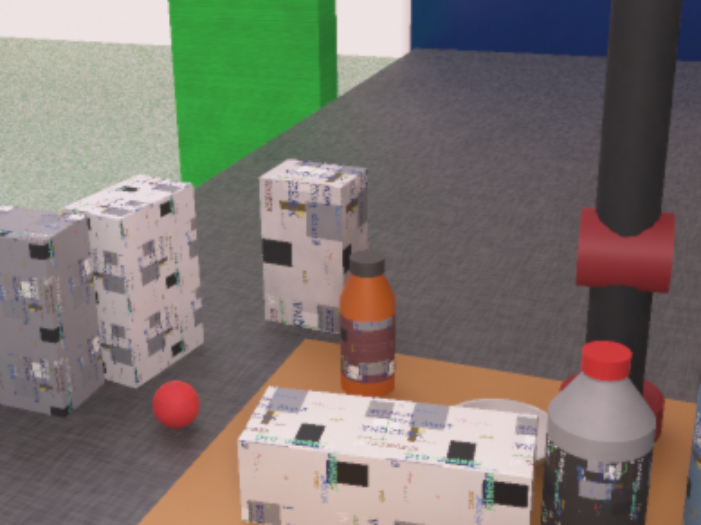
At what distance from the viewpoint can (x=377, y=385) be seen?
94.1 cm

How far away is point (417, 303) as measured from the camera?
1.126 m

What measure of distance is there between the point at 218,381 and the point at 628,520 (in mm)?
401

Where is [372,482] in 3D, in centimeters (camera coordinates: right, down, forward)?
(1.4, 15.1, 74.2)

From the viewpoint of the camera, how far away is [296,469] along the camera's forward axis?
2.465 feet

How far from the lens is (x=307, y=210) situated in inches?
40.32

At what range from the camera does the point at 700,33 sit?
2.124m

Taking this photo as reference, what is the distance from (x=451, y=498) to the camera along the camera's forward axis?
2.405ft

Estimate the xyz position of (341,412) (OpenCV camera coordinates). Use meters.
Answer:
(-0.007, 0.109, 0.788)

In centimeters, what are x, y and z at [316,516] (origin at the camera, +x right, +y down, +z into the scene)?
(-2.5, 18.0, 76.3)

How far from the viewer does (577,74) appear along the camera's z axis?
6.779 ft

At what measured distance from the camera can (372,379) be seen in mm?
937

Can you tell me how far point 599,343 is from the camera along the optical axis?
0.710 m
